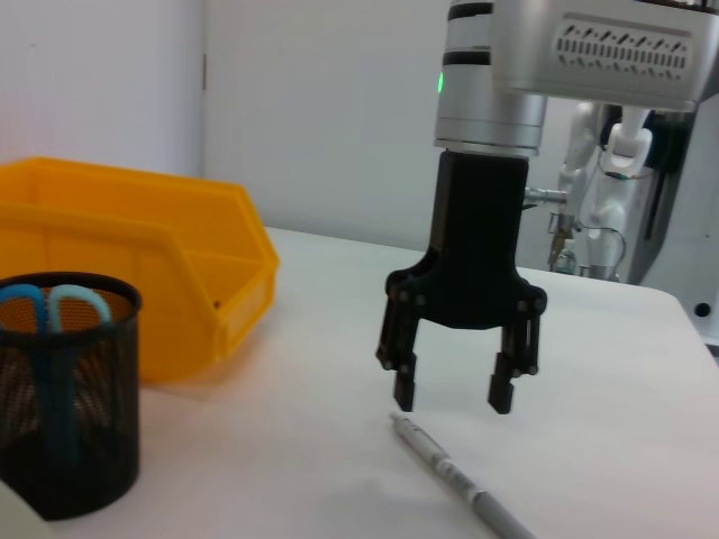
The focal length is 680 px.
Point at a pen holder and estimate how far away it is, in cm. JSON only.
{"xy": [66, 416], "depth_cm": 32.8}
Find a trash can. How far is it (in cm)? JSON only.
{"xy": [145, 258], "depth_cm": 43.5}
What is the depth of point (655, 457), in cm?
45.5
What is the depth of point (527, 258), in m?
2.70
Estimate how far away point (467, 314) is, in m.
0.36
